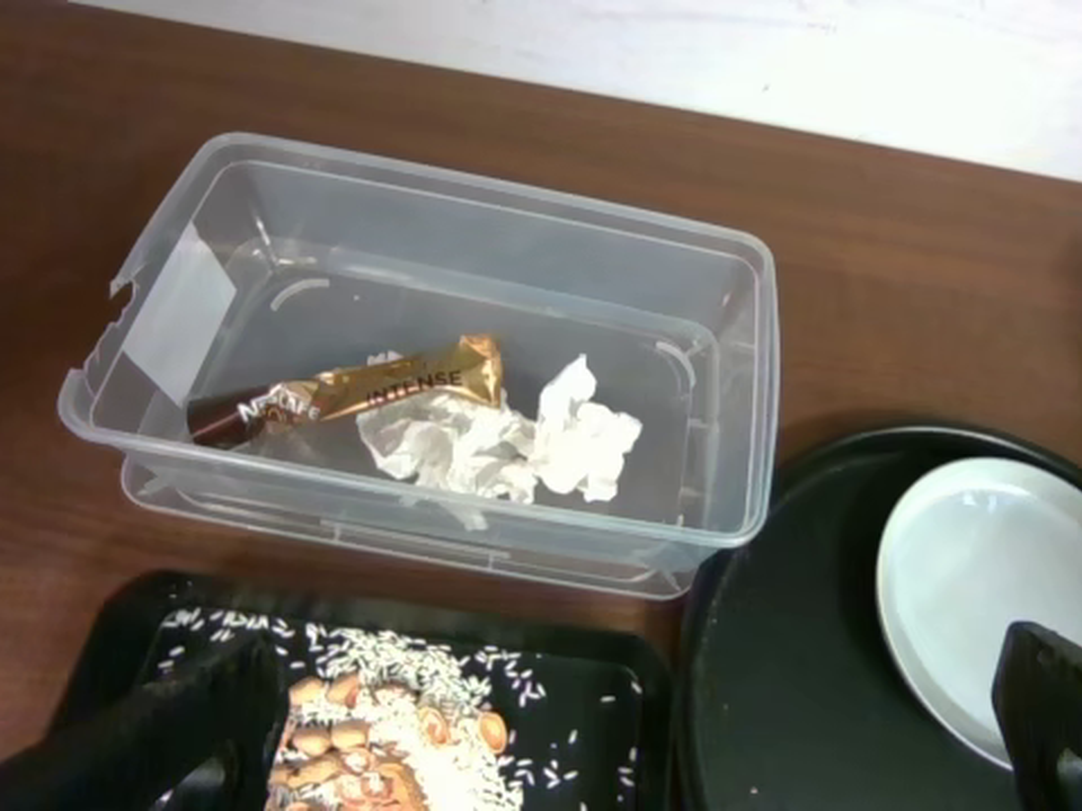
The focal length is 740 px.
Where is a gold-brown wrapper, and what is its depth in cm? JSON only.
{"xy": [460, 370], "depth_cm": 40.5}
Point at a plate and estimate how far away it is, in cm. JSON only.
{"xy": [1008, 550], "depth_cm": 46.4}
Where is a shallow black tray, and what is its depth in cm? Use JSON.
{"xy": [808, 731], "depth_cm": 39.7}
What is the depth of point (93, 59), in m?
0.54
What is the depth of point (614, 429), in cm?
41.5
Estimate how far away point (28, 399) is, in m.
0.41
